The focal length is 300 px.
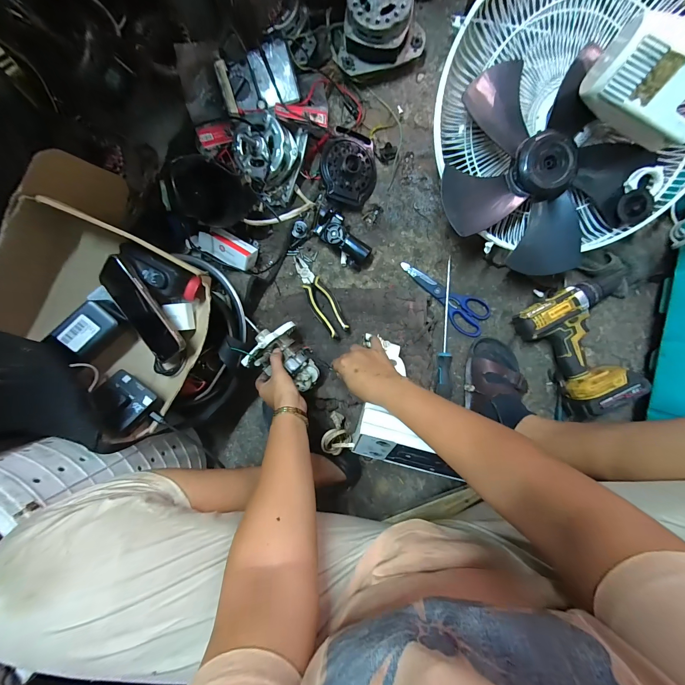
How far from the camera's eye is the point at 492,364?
0.56 meters

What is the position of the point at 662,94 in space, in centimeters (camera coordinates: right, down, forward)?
(40.5, -31.4, 37.4)

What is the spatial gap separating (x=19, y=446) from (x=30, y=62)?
22.53 inches

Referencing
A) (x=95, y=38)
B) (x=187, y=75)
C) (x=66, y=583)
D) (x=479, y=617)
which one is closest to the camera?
(x=479, y=617)

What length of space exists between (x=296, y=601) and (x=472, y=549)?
17.7cm

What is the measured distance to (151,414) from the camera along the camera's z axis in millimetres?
455

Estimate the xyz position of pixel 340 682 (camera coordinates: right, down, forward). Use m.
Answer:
(-0.001, 0.193, 0.168)

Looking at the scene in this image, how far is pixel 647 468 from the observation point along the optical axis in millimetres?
315

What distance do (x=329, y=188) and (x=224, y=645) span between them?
0.64 metres

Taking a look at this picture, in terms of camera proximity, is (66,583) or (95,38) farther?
(95,38)

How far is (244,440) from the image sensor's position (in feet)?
2.18

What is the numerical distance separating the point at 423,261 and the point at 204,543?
1.896 feet

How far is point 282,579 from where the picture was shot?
253 mm

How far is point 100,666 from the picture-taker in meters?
0.24

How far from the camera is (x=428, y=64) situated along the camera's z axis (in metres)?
0.59

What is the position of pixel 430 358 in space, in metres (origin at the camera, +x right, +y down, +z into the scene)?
(0.185, 0.034, 0.618)

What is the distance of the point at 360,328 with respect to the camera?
0.61 m

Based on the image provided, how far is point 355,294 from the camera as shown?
60.8 cm

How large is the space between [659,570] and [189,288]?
1.777 ft

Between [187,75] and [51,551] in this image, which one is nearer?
[51,551]

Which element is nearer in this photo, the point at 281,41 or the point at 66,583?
the point at 66,583

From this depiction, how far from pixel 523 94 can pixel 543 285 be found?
329 millimetres

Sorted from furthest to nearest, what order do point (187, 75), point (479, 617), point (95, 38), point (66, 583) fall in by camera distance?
point (187, 75) > point (95, 38) > point (66, 583) > point (479, 617)
